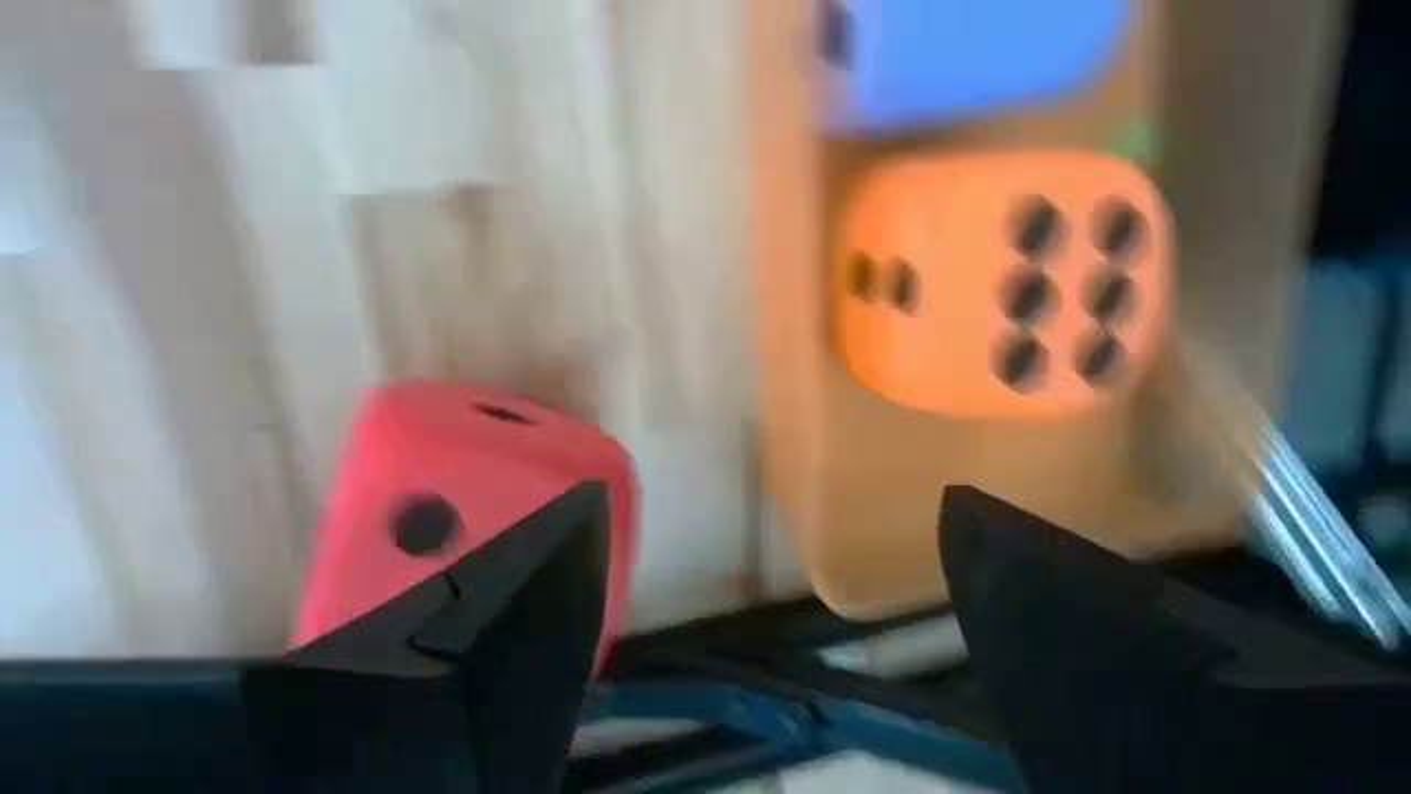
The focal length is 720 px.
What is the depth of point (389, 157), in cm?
22.7
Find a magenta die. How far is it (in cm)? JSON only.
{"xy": [450, 519], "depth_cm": 18.1}
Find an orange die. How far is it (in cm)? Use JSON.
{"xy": [1004, 279], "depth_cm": 20.3}
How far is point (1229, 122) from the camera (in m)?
0.261
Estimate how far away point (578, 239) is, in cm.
25.0
